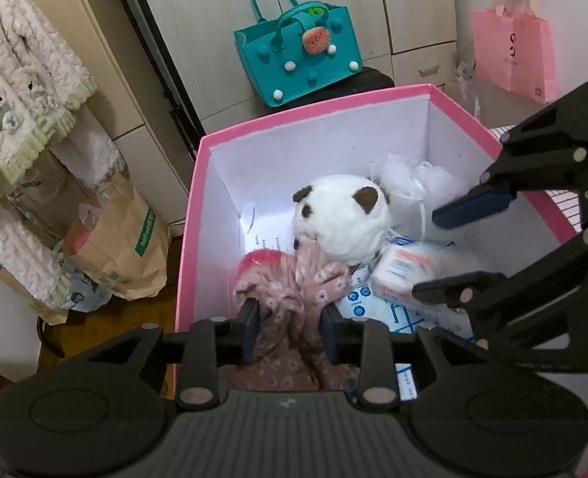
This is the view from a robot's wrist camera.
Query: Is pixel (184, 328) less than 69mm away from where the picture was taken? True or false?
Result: False
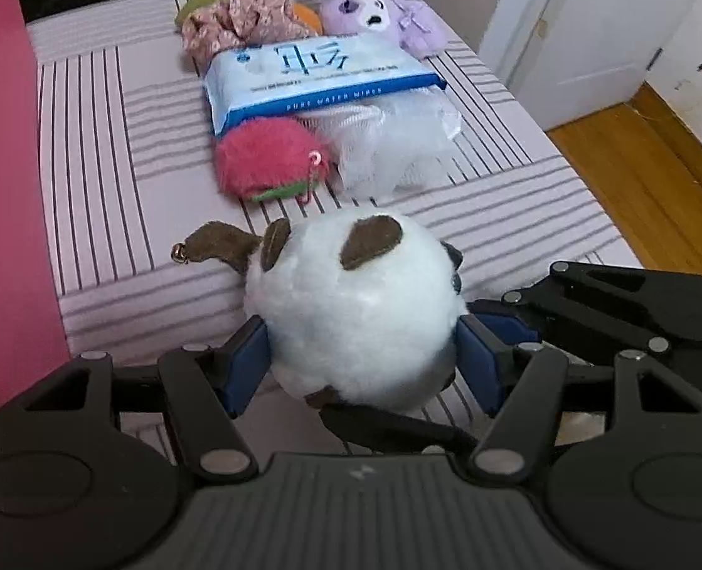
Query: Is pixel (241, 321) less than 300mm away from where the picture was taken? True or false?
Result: True
